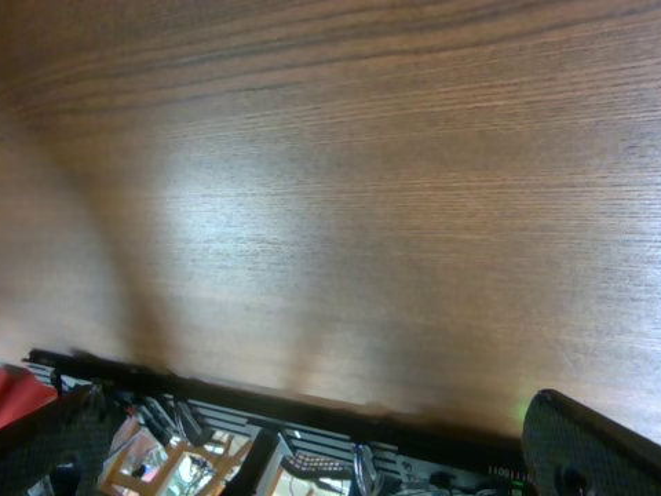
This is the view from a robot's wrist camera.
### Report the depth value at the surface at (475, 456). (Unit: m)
It's about 0.376 m away.

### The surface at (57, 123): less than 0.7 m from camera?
yes

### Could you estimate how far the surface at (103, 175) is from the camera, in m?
Roughly 0.344 m.

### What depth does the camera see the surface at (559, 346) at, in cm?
It's 28.5 cm away.

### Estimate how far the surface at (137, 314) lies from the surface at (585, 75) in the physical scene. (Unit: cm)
I get 44.4 cm.

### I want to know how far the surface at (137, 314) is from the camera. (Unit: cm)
Close to 46.8 cm.

